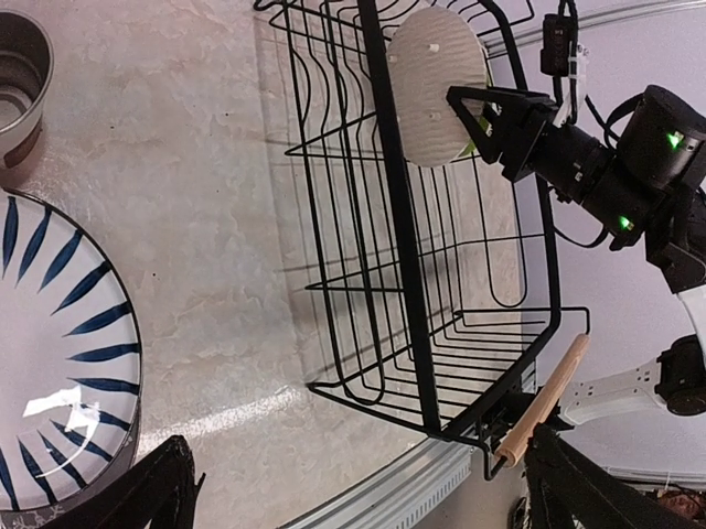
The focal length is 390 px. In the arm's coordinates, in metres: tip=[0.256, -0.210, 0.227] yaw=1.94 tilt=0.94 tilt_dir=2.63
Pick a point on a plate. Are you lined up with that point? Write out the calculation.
Plate: pixel (70, 335)
Where the gripper would land if lowered straight down: (137, 358)
Error right in the image: about -0.052 m
Error up in the image: about 0.020 m
Image right, in the arm's axes = (cos(yaw), sin(yaw)) = (cos(1.94), sin(1.94)) = (-0.361, 0.933)
Image up, in the arm's axes = (-sin(yaw), cos(yaw)) = (-0.933, -0.361)
Move = error right * image right + error up * image up = -0.052 * (-0.361, 0.933) + 0.020 * (-0.933, -0.361) = (0.000, -0.056) m
Goal = tip + move = (0.256, -0.210) + (0.000, -0.056) = (0.256, -0.266) m
Distance to move = sqrt(0.000^2 + (-0.056)^2) = 0.056 m
Lined up (within 0.02 m)? 0.056 >= 0.02, so no
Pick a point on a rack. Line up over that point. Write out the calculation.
Rack: pixel (408, 281)
Where the gripper would land if lowered straight down: (137, 358)
Error right in the image: about 0.122 m
Error up in the image: about 0.052 m
Image right, in the arm's axes = (cos(yaw), sin(yaw)) = (cos(1.94), sin(1.94)) = (-0.361, 0.933)
Image up, in the arm's axes = (-sin(yaw), cos(yaw)) = (-0.933, -0.361)
Move = error right * image right + error up * image up = 0.122 * (-0.361, 0.933) + 0.052 * (-0.933, -0.361) = (-0.093, 0.095) m
Goal = tip + move = (0.256, -0.210) + (-0.093, 0.095) = (0.163, -0.115) m
Distance to move = sqrt((-0.093)^2 + 0.095^2) = 0.133 m
Lined up before moving (within 0.02 m)? 0.133 >= 0.02, so no
